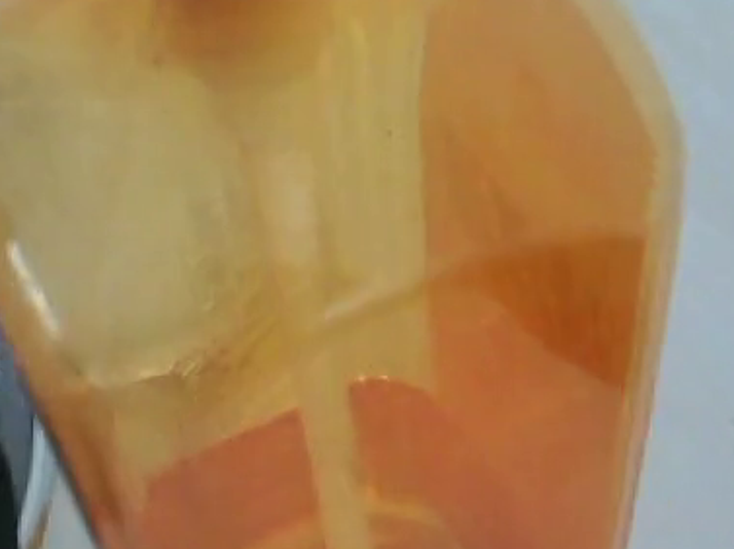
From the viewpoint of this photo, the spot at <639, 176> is 38.1 cm away.
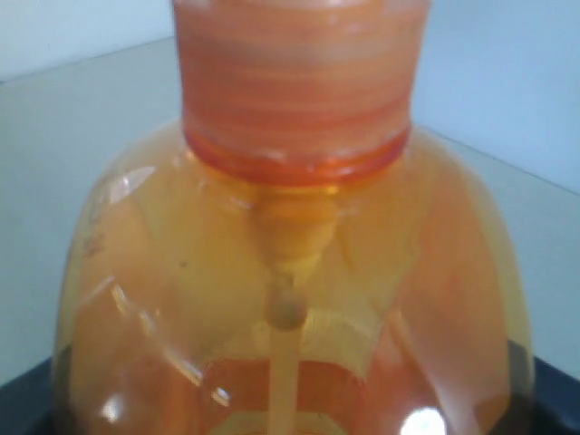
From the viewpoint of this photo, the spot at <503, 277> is 37.6 cm away.
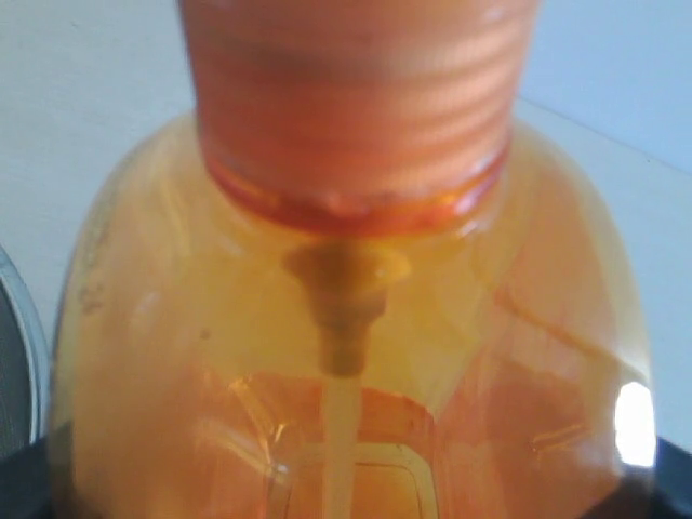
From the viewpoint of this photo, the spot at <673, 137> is 53.9 cm away.
